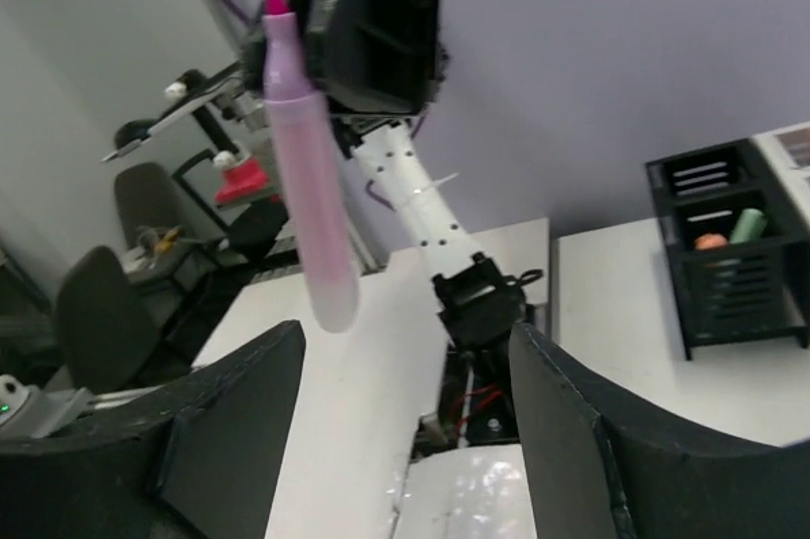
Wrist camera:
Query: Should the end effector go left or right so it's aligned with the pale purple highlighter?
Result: left
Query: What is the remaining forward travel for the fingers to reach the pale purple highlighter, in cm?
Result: 4
